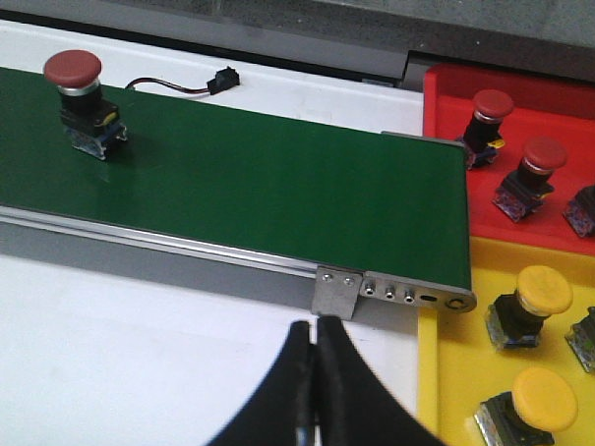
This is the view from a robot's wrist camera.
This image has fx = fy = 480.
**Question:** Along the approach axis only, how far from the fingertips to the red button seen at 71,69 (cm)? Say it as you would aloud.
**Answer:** twenty-five centimetres

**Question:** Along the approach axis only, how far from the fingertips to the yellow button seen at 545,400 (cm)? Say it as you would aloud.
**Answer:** thirteen centimetres

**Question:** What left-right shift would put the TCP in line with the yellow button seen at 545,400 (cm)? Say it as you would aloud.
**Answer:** thirteen centimetres to the right

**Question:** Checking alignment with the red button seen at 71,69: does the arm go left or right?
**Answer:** left

